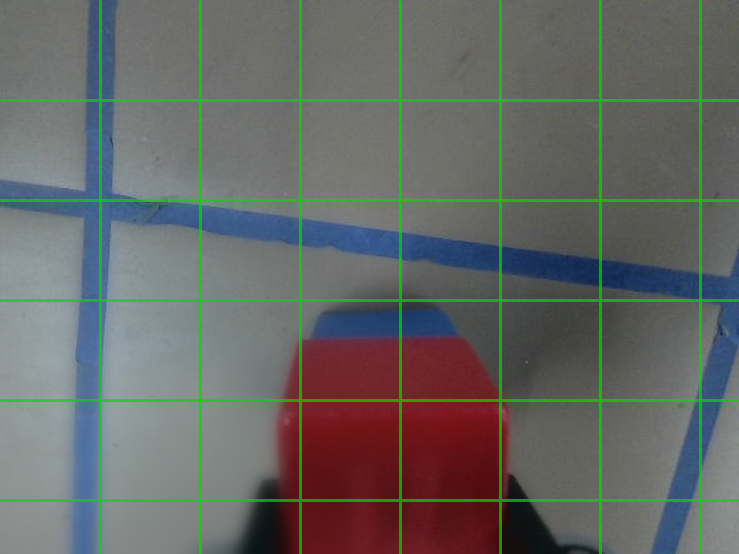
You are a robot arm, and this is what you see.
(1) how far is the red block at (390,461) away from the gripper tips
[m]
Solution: 0.040 meters.
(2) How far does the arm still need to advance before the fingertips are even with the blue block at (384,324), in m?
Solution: 0.046 meters.
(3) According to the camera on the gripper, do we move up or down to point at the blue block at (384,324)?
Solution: Up.
